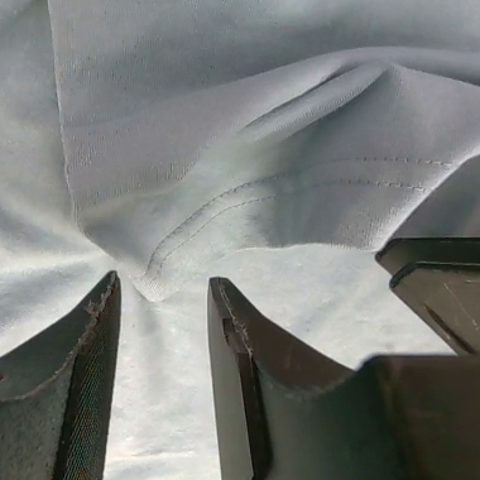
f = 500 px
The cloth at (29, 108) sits 6.6 centimeters from the gripper's fingertips.
